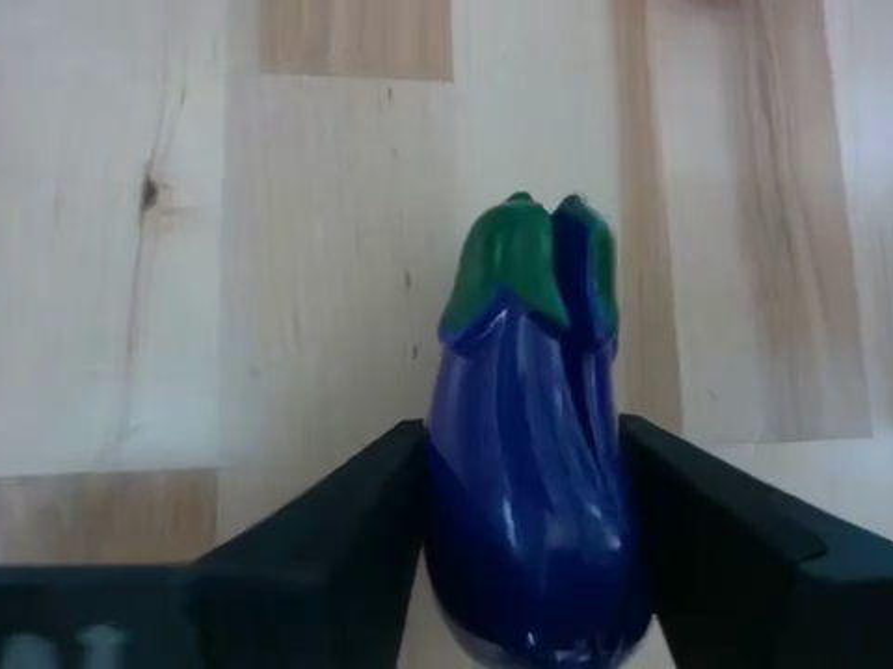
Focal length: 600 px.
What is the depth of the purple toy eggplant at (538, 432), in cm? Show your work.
True size ≈ 2.6 cm
Edge pixels: (430, 444), (615, 425)
Size in the image = √((615 - 430)² + (444 - 425)²) = 186 px
Distance from the camera = focal length · true size / size in the image = 600 · 2.6 / 186 = 8.4 cm
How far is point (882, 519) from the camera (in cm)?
12.0
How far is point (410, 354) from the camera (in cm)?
10.9
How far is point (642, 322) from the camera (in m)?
0.117
